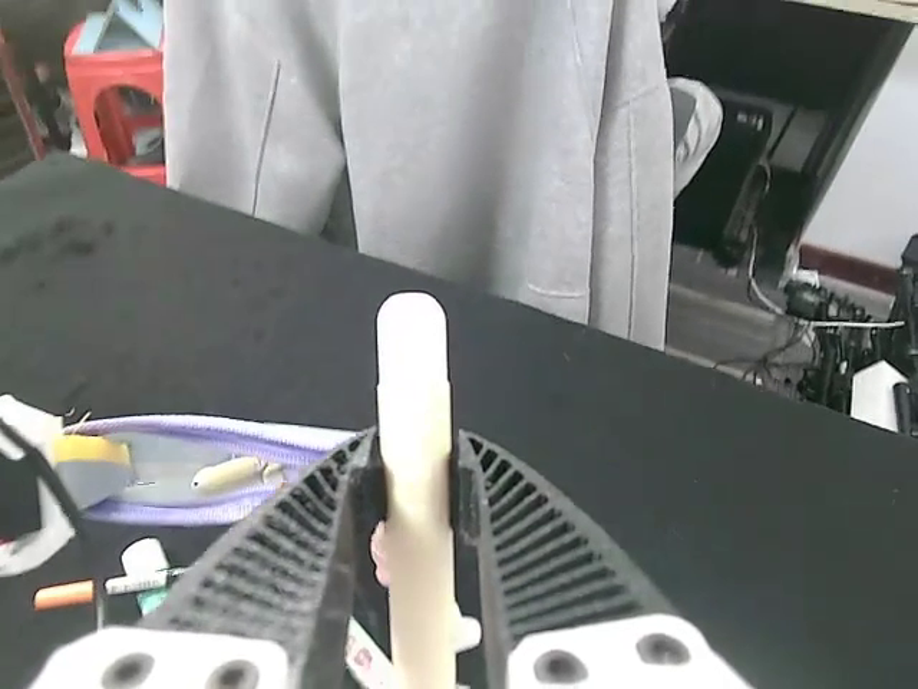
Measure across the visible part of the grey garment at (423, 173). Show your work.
Actual size: about 63.1 cm
Endpoints: (168, 173), (672, 173)
Size in the image = 672 - 168 = 504 px
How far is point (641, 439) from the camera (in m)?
0.458
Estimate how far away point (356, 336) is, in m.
0.523
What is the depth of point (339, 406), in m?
0.474
